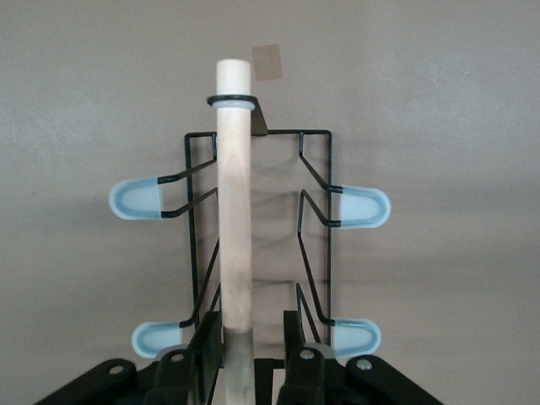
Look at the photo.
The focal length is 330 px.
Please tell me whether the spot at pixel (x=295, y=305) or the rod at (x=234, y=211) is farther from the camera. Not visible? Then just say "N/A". The spot at pixel (x=295, y=305).
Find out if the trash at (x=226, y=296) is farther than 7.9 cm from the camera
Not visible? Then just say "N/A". N/A
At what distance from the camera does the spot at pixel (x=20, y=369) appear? 33.7 cm.
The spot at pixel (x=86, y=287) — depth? 32.3 cm.
